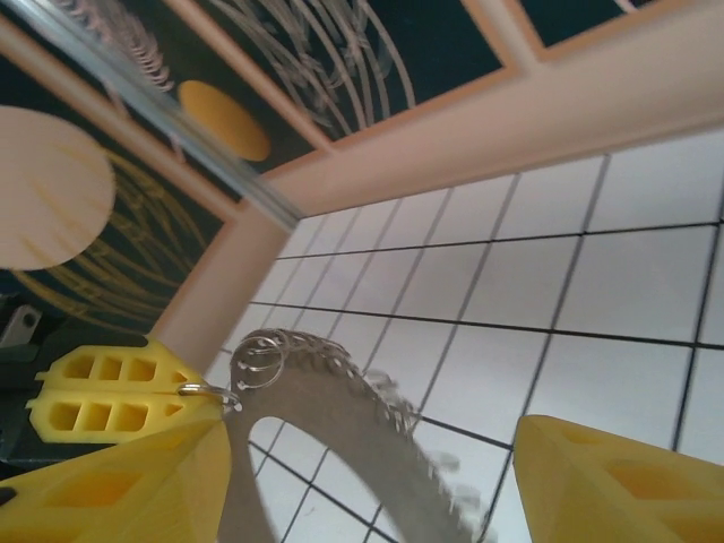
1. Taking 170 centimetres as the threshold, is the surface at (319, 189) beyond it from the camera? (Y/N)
N
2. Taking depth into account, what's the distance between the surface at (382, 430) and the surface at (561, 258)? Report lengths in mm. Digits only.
269
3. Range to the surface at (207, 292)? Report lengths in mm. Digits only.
852
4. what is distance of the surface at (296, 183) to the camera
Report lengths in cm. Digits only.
84.5
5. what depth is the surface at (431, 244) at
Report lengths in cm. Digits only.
55.1
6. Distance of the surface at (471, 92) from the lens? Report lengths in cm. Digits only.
48.4
